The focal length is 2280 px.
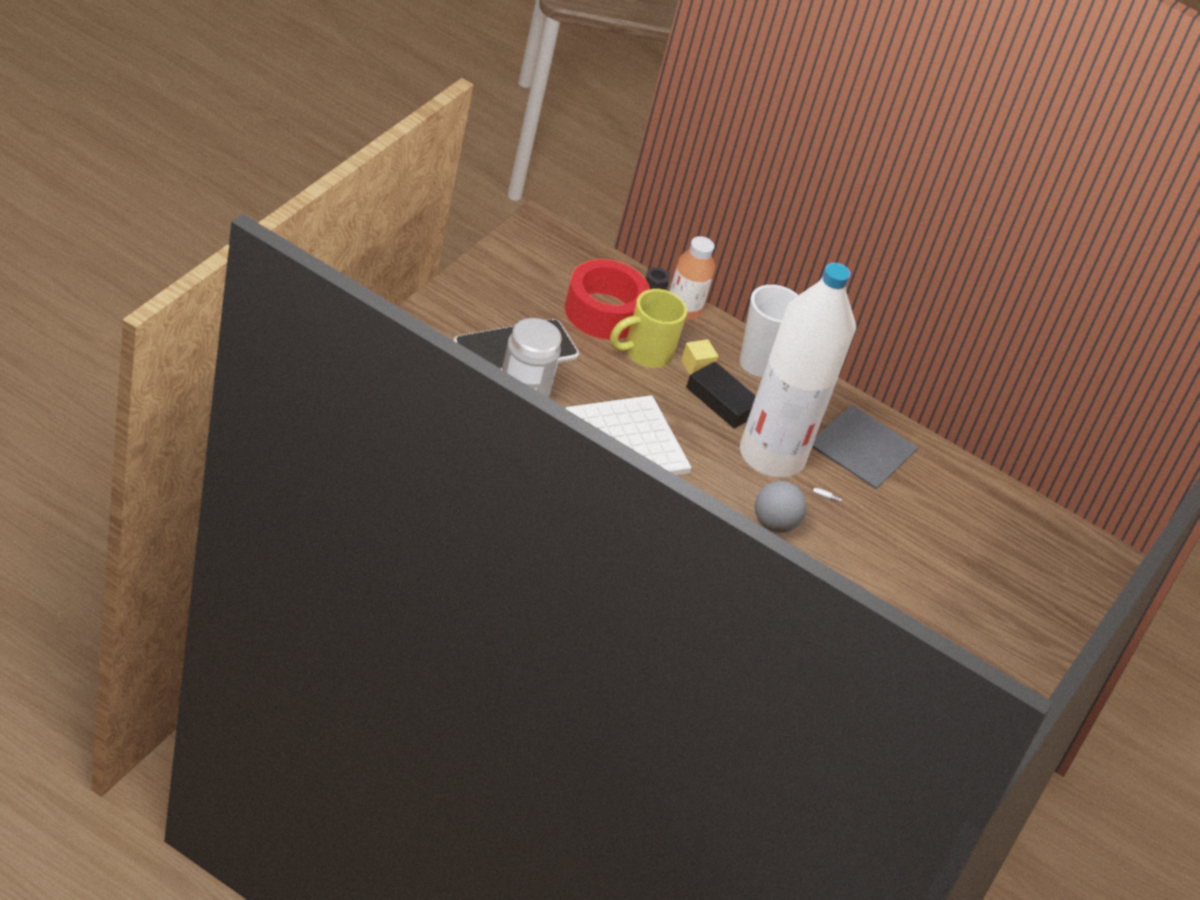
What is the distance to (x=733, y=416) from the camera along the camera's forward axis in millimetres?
2937

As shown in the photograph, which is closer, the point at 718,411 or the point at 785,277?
the point at 718,411

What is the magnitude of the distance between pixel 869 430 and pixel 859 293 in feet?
1.598

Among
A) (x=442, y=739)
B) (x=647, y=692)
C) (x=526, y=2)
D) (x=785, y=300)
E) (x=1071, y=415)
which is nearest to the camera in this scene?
(x=647, y=692)

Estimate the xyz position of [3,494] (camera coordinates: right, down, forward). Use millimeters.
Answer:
(-972, 73, 3712)

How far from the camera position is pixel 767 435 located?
286.0cm

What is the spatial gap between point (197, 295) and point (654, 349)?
59.9 centimetres

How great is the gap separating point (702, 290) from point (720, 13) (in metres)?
0.486

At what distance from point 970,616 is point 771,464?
0.315 meters

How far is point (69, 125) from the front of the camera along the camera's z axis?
4.399 m

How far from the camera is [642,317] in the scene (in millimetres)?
2954

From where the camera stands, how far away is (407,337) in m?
2.435

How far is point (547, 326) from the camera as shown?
284.0 centimetres

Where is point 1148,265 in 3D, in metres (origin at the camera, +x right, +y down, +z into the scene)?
(0.753, -0.253, 3.127)

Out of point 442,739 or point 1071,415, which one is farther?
point 1071,415

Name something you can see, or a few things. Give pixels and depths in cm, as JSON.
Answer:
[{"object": "tile", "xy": [863, 446], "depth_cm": 296.7}, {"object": "ball", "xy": [780, 506], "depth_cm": 278.6}]

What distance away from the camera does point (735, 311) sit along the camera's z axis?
3.584 m

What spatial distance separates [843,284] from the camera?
8.906ft
